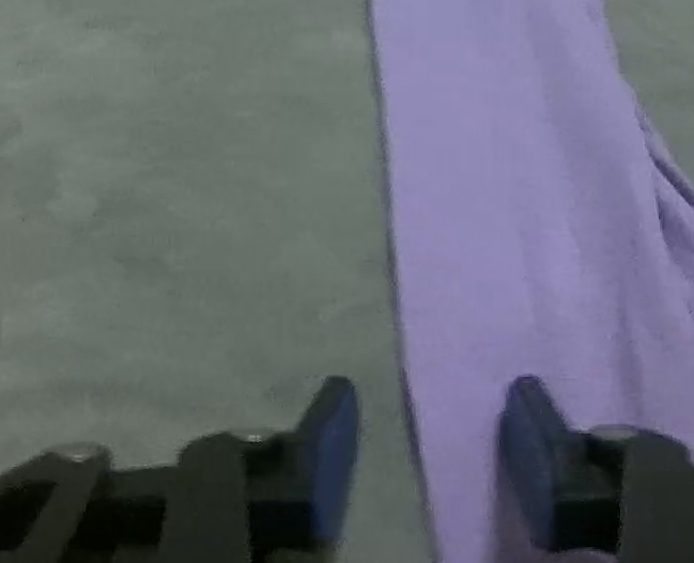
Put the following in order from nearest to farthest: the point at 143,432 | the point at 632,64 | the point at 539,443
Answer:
the point at 539,443 → the point at 143,432 → the point at 632,64

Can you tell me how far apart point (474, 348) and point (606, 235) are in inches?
1.90

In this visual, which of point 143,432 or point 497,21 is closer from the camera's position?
point 143,432

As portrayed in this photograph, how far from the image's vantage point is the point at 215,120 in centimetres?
22.7

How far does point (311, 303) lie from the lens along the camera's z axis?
0.619ft

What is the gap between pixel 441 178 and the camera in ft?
0.683

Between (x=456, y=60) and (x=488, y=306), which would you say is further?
(x=456, y=60)

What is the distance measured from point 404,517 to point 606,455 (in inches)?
2.18

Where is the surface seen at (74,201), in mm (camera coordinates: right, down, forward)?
(-76, -21, 211)

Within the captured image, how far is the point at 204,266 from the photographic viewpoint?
0.196 metres

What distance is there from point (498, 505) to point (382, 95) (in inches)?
4.98

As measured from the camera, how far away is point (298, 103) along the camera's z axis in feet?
0.756

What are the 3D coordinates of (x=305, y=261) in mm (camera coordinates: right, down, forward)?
(-10, -5, 196)

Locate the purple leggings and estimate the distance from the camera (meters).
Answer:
[502,34], 0.245 meters

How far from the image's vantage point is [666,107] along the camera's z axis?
223 mm

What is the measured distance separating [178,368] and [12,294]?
5.2cm

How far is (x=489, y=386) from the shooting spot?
6.74 inches

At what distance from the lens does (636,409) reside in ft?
0.541
